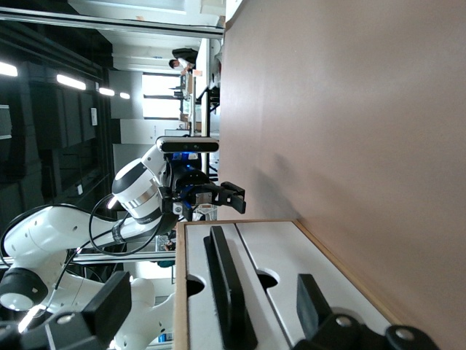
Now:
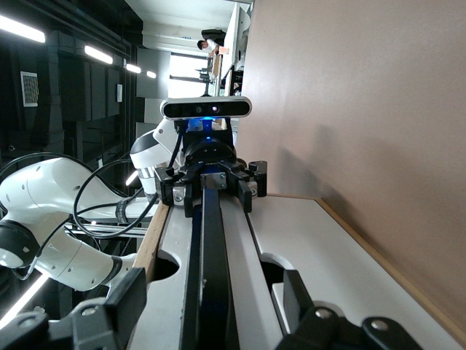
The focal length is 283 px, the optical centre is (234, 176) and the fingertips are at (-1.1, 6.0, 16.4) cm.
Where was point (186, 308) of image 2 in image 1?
[217, 308]
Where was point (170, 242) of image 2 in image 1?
[194, 268]
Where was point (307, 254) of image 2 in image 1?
[289, 267]
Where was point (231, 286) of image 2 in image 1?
[241, 292]
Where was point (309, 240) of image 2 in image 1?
[288, 255]
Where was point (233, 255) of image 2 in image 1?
[238, 271]
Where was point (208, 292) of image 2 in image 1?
[233, 295]
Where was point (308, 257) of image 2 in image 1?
[288, 268]
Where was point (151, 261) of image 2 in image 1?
[185, 283]
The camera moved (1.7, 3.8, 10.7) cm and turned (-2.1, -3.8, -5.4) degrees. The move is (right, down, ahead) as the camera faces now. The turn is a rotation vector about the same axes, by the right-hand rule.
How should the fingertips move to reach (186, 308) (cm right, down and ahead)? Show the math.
Same point in image 1: (217, 308)
Lens distortion: small
Without the rotation = (217, 308) rotated by (2.1, 3.8, 5.4) degrees = (224, 294)
Disparity in x = 224 − 186 = 38 px
Pixels from centre = 224 − 234 = -10 px
Depth = (focal length × move right − pixels from centre × move ahead) ÷ disparity = (283 × 1.7 − (-10) × 10.7) ÷ 38 = (481.1 − (-107)) ÷ 38 = 588.1 ÷ 38 = 15.5 cm
Right of the camera = (x − centre x) × depth ÷ focal length = (186 − 234) × 15.5 ÷ 283 = -2.6 cm
Down from the camera = (y − centre y) × depth ÷ focal length = (308 − 176) × 15.5 ÷ 283 = 7.2 cm
Offset = (right, down, depth) − fingertips = (-2.6, 7.2, 15.5) − (-1.1, 6.0, 16.4) = (-1.5, 1.2, -0.9) cm
If I closed now, would that point be between the fingertips? maybe
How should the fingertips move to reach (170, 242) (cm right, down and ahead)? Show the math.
Same point in image 1: (194, 268)
Lens distortion: small
Without the rotation = (194, 268) rotated by (2.1, 3.8, 5.4) degrees = (205, 253)
Disparity in x = 205 − 170 = 35 px
Pixels from centre = 205 − 234 = -29 px
Depth = (focal length × move right − pixels from centre × move ahead) ÷ disparity = (283 × 1.7 − (-29) × 10.7) ÷ 35 = (481.1 − (-310.3)) ÷ 35 = 791.4 ÷ 35 = 22.6 cm
Right of the camera = (x − centre x) × depth ÷ focal length = (170 − 234) × 22.6 ÷ 283 = -5.1 cm
Down from the camera = (y − centre y) × depth ÷ focal length = (242 − 176) × 22.6 ÷ 283 = 5.3 cm
Offset = (right, down, depth) − fingertips = (-5.1, 5.3, 22.6) − (-1.1, 6.0, 16.4) = (-4.0, -0.7, 6.2) cm
If I closed now, would that point be between the fingertips? no
